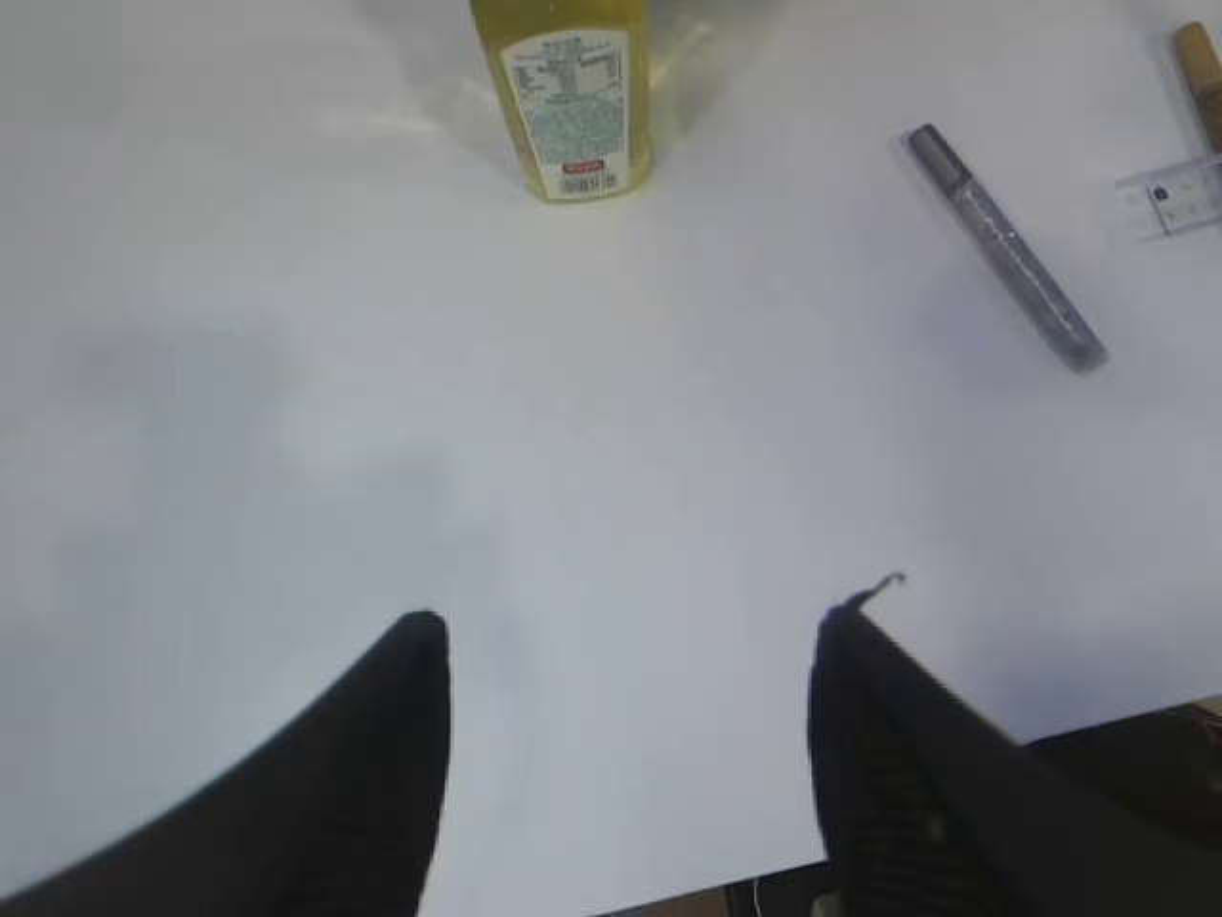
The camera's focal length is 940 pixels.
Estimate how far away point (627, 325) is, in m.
0.415
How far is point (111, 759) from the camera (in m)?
0.387
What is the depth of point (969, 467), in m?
0.397
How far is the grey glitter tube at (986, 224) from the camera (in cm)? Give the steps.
Real span ≈ 12.7 cm
Endpoints: (917, 132), (1093, 367)
Apparent span = √((1093 - 917)² + (367 - 132)²) = 294 px
Depth = focal length × real span / apparent span = 940 × 12.7 / 294 = 40.6 cm
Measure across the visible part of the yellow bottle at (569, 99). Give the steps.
Real span ≈ 5.6 cm
Endpoints: (501, 101), (646, 97)
Apparent span = √((646 - 501)² + (101 - 97)²) = 145 px
